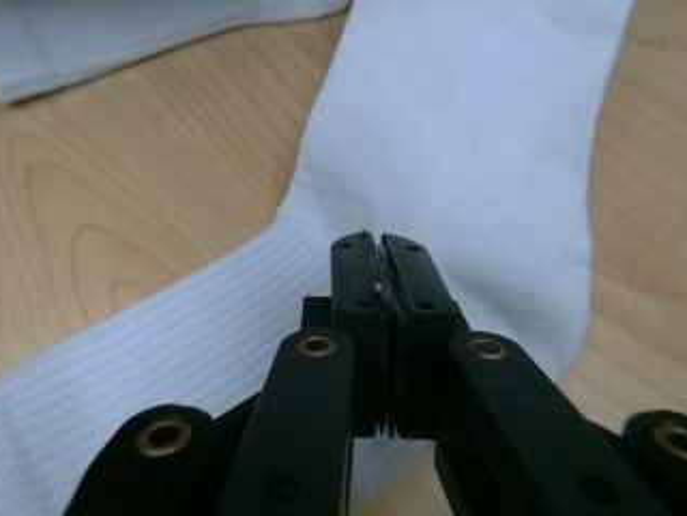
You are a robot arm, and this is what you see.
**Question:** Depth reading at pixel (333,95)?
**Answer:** 14.6 centimetres

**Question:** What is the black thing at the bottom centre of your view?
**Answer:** It's my gripper, with its two jaws close together.

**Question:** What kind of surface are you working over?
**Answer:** It's a light brown surface with a wood grain.

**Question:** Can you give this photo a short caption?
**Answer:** Black gripper over a white sock

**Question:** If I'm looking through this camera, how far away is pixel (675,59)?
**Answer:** 19.0 centimetres

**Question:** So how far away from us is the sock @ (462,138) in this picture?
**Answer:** 14.1 centimetres

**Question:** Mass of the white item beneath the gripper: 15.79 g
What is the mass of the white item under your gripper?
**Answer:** The white item under my gripper has a mass of 15.79 g.

